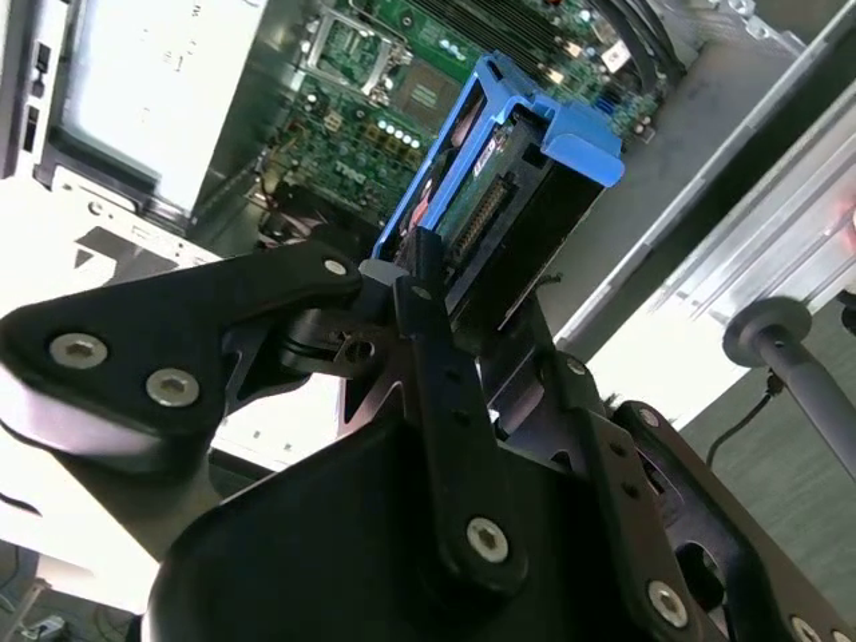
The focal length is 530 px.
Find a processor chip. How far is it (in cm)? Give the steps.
Position in the image: (425, 96)
Endpoints: (412, 119), (439, 72)
Span in the image = √((439 - 412)² + (119 - 72)²) = 54 px
Actual span ≈ 3.9 cm
Depth = focal length · actual span / span in the image = 530 · 3.9 / 54 = 38.3 cm
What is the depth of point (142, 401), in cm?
6.4
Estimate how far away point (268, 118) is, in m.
0.398
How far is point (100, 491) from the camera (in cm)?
6.3
